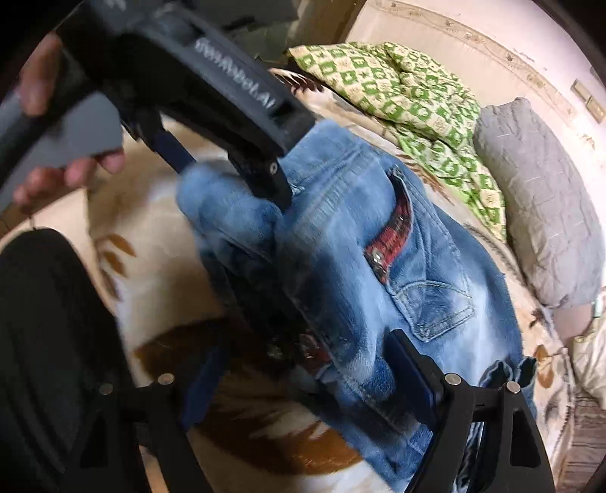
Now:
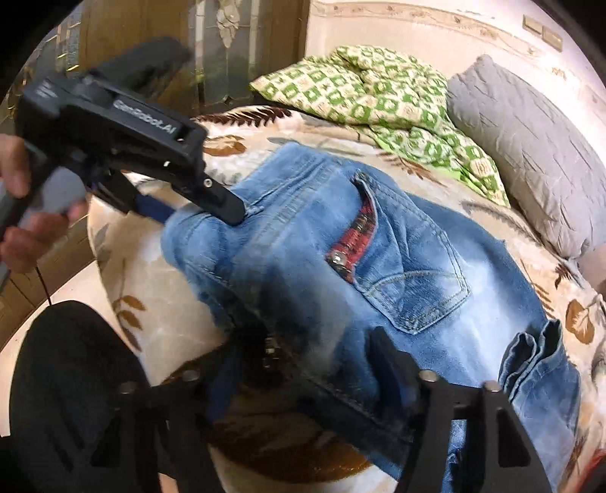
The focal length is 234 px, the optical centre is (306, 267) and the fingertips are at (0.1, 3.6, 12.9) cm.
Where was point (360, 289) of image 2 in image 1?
[390, 291]
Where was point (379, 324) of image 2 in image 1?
[399, 328]
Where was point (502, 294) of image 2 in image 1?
[492, 321]
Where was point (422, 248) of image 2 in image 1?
[440, 260]
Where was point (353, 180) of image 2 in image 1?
[391, 175]
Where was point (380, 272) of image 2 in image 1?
[407, 276]
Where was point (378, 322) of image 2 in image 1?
[399, 326]
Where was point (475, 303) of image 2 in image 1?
[476, 323]
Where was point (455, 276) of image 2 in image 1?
[464, 293]
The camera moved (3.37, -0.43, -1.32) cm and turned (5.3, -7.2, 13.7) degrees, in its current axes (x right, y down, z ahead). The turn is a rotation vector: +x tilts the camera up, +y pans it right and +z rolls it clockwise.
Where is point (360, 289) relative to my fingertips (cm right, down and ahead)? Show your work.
Match in image 1: (390, 291)
Lens distortion: small
Without the rotation = (390, 291) rotated by (-5.3, 7.2, -13.7) degrees = (432, 289)
Disparity in x = 432 - 360 = 72 px
Pixels from centre = 432 - 306 = 126 px
Depth = (focal length * move right - pixels from centre * move ahead) / disparity = (234 * 3.37 - 126 * (-1.32)) / 72 = (788.58 - (-166.32)) / 72 = 954.9 / 72 = 13.3 cm
Right of the camera = (x - centre x) * depth / focal length = (360 - 306) * 13.3 / 234 = 3.1 cm
Down from the camera = (y - centre y) * depth / focal length = (289 - 267) * 13.3 / 234 = 1.3 cm
From the fingertips = (right, down, depth) - fingertips = (3.1, 1.3, 13.3) - (0.1, 3.6, 12.9) = (3.0, -2.3, 0.4) cm
Between the fingers? no
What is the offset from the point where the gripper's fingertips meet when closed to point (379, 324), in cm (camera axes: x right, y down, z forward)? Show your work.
Match in image 1: (399, 328)
Lens distortion: small
Without the rotation = (399, 328) rotated by (-5.3, 7.2, -13.7) degrees = (454, 326)
Disparity in x = 454 - 379 = 75 px
Pixels from centre = 454 - 306 = 148 px
Depth = (focal length * move right - pixels from centre * move ahead) / disparity = (234 * 3.37 - 148 * (-1.32)) / 75 = (788.58 - (-195.36)) / 75 = 983.94 / 75 = 13.1 cm
Right of the camera ~ 4.3 cm
Down from the camera ~ 3.4 cm
From the fingertips = (right, down, depth) - fingertips = (4.3, 3.4, 13.1) - (0.1, 3.6, 12.9) = (4.2, -0.2, 0.2) cm
Between the fingers? maybe
